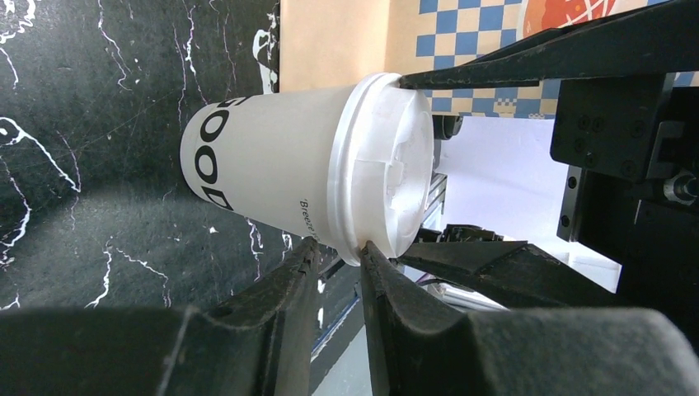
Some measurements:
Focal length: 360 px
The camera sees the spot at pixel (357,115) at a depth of thirteen centimetres.
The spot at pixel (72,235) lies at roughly fifteen centimetres from the camera.
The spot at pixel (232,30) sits twenty-one centimetres from the camera.
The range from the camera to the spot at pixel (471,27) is nineteen centimetres.
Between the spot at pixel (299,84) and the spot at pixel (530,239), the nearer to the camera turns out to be the spot at pixel (299,84).
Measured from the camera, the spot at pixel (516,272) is sixteen centimetres away.
